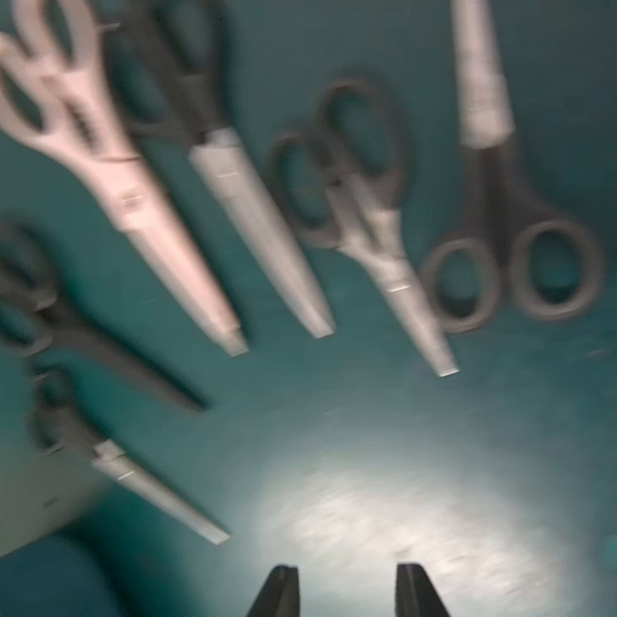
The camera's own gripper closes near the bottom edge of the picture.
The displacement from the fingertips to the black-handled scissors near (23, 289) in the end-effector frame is 19 centimeters left, 1 centimeter up and 18 centimeters forward.
